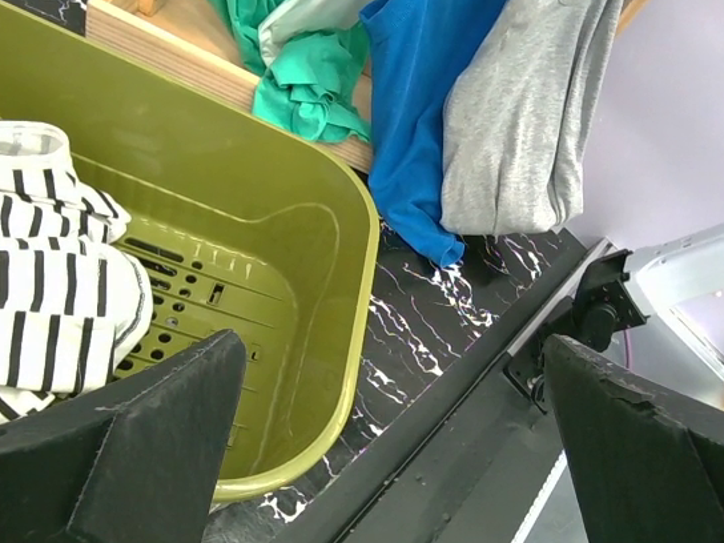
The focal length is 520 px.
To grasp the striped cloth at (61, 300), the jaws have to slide left.
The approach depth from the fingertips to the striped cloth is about 11.3cm.
